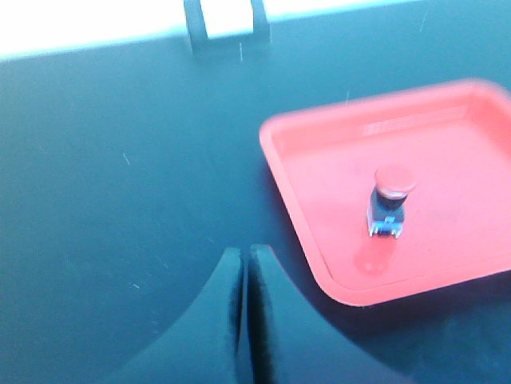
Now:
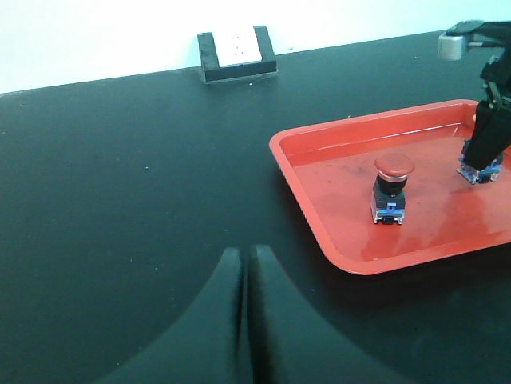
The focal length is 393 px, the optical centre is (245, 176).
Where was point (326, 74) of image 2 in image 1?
[323, 44]
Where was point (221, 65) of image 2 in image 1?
[209, 35]
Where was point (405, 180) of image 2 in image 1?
[404, 197]
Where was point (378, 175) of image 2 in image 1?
[377, 188]
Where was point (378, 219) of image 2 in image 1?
[374, 231]
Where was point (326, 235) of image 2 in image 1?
[318, 256]
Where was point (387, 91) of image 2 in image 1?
[389, 68]
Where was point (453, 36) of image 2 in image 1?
moved
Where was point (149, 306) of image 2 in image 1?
[129, 331]
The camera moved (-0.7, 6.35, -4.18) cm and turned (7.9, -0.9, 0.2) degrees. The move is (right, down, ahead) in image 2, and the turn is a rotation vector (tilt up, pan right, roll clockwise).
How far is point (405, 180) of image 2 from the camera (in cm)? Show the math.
Same point in image 1: (404, 197)
Lens distortion: small
Without the rotation = (404, 197) rotated by (-7.9, 0.9, -0.2) degrees = (414, 252)
Disparity in y = 252 - 180 = 72 px
Pixels from centre = 252 - 176 = 76 px
Depth = (focal length * move down - pixels from centre * move ahead) / disparity = (393 * 6.35 - 76 * (-4.18)) / 72 = (2495.55 - (-317.68)) / 72 = 2813.23 / 72 = 39.1 cm
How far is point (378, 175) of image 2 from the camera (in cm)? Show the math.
Same point in image 1: (377, 188)
Lens distortion: small
Without the rotation = (377, 188) rotated by (-7.9, 0.9, -0.2) degrees = (386, 243)
Disparity in y = 243 - 175 = 68 px
Pixels from centre = 243 - 176 = 67 px
Depth = (focal length * move down - pixels from centre * move ahead) / disparity = (393 * 6.35 - 67 * (-4.18)) / 68 = (2495.55 - (-280.06)) / 68 = 2775.61 / 68 = 40.8 cm
